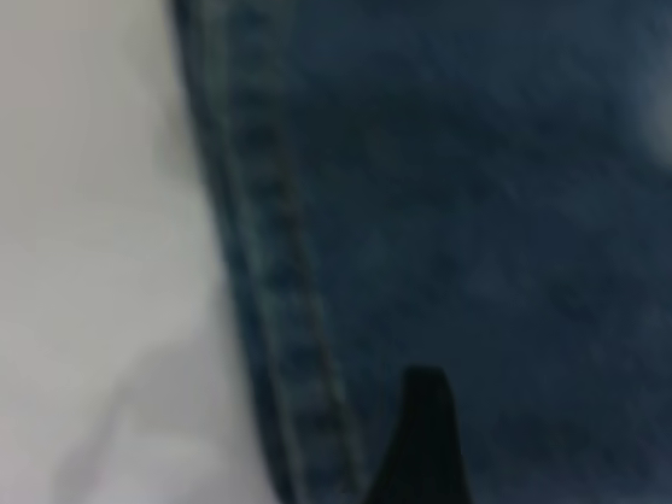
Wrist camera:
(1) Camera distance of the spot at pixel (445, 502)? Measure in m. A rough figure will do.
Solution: 0.09
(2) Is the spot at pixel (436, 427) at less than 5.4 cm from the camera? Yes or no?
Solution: No.
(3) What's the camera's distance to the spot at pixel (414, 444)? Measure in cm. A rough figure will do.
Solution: 10
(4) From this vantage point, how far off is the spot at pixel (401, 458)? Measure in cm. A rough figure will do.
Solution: 10
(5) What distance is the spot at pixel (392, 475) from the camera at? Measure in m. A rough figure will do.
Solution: 0.09
